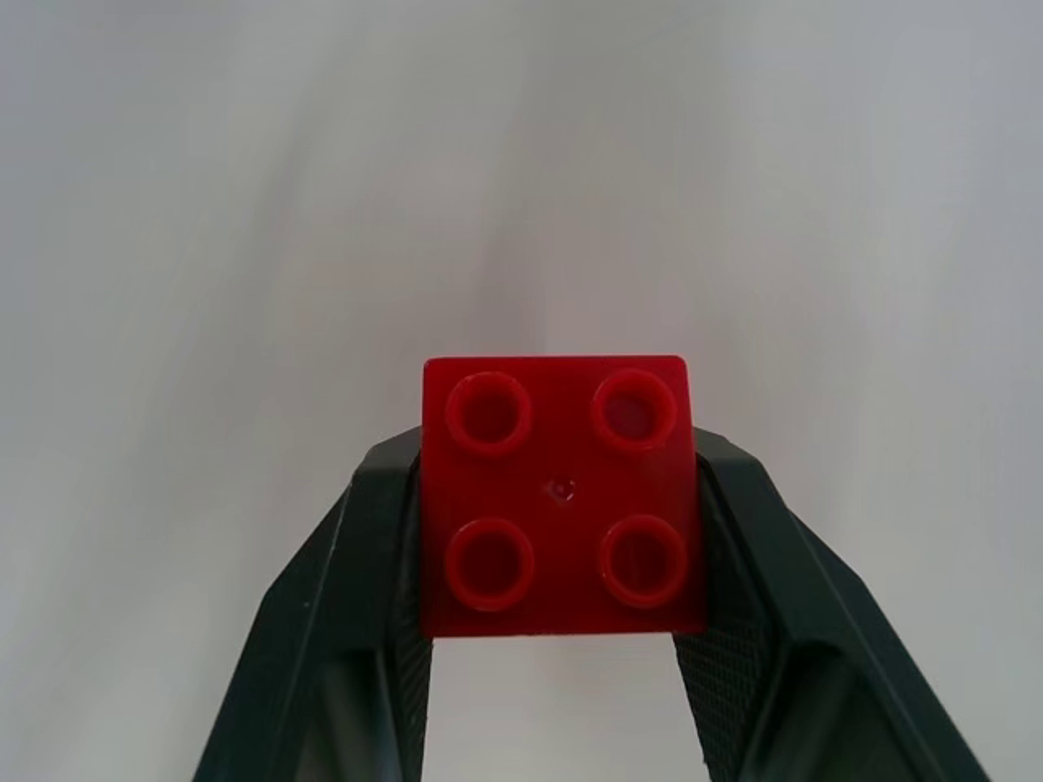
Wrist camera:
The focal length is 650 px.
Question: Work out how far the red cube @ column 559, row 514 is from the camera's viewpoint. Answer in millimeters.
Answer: 73 millimeters.

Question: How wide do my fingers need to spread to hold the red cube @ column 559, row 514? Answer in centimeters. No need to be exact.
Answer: 3 centimeters.

